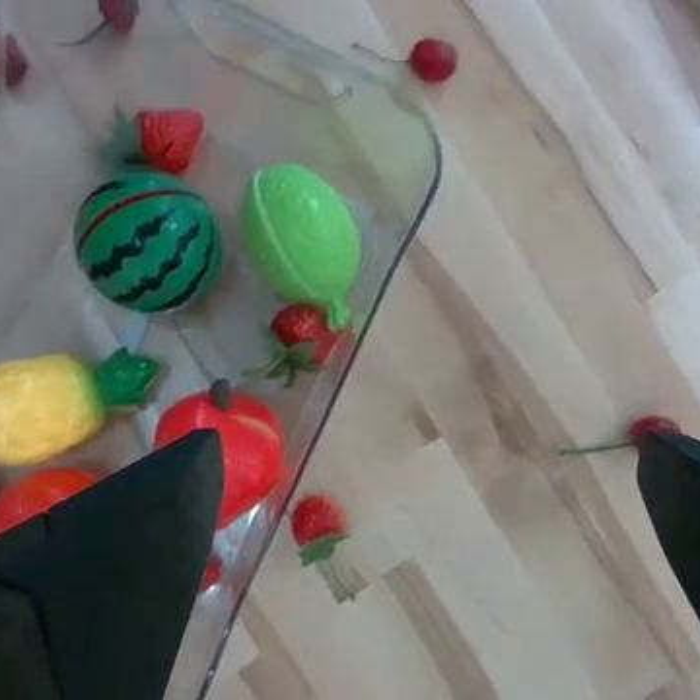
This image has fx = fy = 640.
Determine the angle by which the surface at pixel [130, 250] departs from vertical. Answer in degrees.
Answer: 74
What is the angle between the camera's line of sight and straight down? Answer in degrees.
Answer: 6
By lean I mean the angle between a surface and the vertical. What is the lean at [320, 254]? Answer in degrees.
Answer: 80
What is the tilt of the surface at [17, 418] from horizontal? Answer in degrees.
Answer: 4
